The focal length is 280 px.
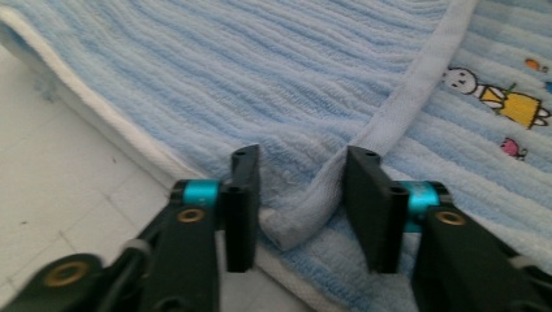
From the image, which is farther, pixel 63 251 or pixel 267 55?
pixel 267 55

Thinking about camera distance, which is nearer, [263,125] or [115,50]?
[263,125]

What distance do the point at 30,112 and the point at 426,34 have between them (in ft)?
0.699

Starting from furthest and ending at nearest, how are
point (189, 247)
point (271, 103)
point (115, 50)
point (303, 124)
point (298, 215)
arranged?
point (115, 50), point (271, 103), point (303, 124), point (298, 215), point (189, 247)

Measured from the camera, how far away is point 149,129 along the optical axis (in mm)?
129

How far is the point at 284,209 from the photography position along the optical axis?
8.9cm

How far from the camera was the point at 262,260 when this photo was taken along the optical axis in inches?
3.68

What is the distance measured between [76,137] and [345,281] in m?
0.133

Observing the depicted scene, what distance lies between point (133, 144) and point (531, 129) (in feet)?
0.587

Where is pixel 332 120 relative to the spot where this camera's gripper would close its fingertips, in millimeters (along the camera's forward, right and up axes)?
(3, 13, 16)

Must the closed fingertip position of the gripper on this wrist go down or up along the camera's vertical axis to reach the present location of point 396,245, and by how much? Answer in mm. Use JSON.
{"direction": "down", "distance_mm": 21}

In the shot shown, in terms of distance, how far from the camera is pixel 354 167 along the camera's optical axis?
8.7cm

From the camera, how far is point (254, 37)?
0.535ft

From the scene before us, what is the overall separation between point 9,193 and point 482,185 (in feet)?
0.604

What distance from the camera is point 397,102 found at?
118 mm

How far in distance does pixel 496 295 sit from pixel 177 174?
0.090 metres

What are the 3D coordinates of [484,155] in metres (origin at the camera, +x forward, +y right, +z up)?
(0.104, 0.077, 0.000)

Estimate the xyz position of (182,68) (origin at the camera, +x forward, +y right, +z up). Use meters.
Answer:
(0.150, -0.050, 0.047)

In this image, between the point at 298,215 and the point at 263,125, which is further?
the point at 263,125

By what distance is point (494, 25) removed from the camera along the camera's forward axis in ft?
0.538

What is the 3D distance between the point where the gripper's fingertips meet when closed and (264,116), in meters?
0.033

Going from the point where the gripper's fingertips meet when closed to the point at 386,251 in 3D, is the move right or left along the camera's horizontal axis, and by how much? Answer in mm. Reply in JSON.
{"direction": "right", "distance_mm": 18}

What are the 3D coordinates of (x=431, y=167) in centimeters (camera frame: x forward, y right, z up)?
(10.1, 5.6, -0.4)

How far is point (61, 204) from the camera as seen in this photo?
0.374 feet

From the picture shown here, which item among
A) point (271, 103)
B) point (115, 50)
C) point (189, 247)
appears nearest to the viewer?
point (189, 247)

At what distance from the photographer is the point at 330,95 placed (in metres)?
0.129

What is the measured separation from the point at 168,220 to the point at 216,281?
20 mm
